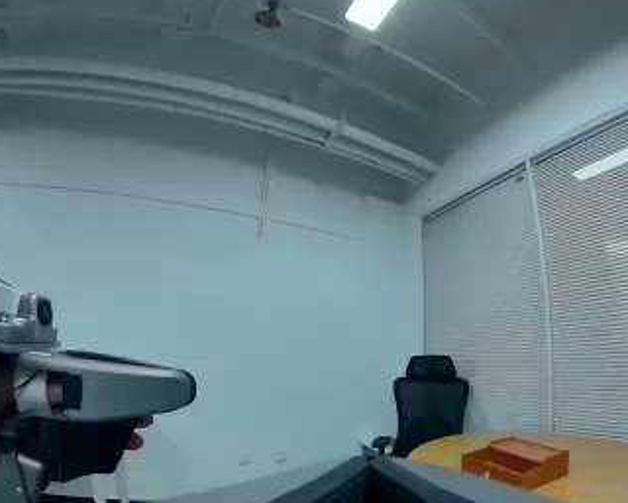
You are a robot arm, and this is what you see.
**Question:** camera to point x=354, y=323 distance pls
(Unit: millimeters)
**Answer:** about 2409 mm

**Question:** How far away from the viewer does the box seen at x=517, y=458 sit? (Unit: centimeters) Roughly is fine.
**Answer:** about 63 cm

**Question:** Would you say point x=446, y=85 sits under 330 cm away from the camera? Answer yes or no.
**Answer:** yes

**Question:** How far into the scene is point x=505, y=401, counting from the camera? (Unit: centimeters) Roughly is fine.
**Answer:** about 143 cm

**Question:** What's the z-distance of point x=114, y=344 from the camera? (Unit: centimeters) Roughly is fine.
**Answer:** about 186 cm

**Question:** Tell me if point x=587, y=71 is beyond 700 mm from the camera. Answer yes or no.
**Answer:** yes

